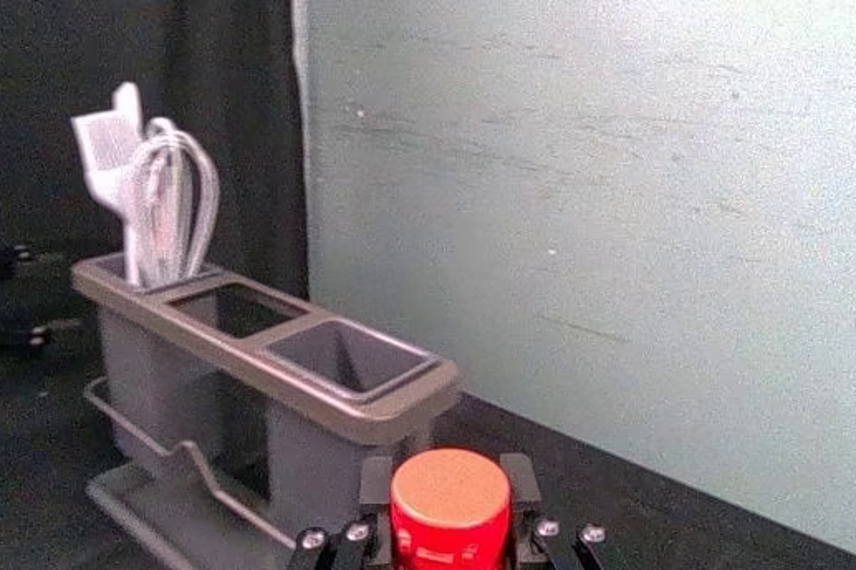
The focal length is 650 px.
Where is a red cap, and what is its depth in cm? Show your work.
Pixel: (447, 491)
Endpoints: (393, 524), (509, 524)
Span in pixels = 509 − 393 = 116 px
True span ≈ 2.3 cm
Depth = focal length × true span ÷ span in pixels = 650 × 2.3 ÷ 116 = 12.9 cm
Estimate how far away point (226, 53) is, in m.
0.923
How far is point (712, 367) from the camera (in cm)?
70.7
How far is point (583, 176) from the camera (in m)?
0.752
